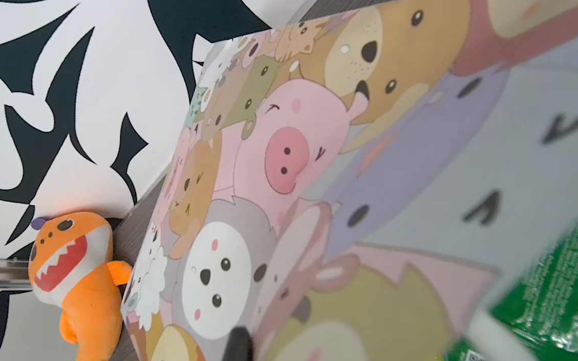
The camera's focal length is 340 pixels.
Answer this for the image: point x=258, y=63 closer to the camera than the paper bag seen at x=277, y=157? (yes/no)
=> No.
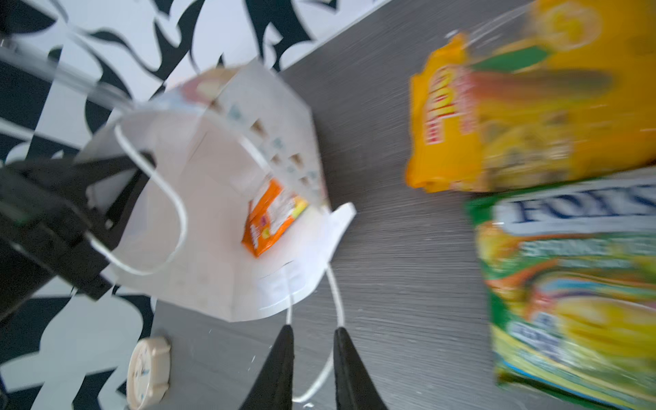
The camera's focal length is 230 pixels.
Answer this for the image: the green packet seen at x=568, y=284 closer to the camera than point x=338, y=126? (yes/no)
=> Yes.
